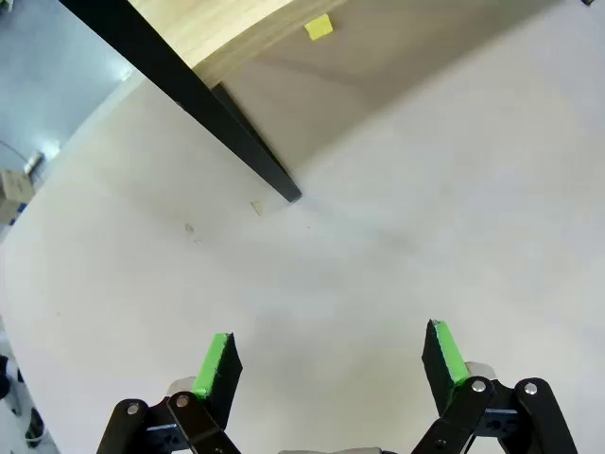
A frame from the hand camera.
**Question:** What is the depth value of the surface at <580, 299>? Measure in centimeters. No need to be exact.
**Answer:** 20cm

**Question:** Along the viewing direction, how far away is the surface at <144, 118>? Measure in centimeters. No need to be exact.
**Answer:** 30cm

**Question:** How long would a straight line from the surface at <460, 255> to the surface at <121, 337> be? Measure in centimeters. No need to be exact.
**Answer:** 29cm

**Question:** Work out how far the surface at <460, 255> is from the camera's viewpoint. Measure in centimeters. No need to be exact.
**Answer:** 23cm

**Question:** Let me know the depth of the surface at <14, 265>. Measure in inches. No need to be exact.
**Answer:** 12in

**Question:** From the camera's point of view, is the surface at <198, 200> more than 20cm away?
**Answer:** yep

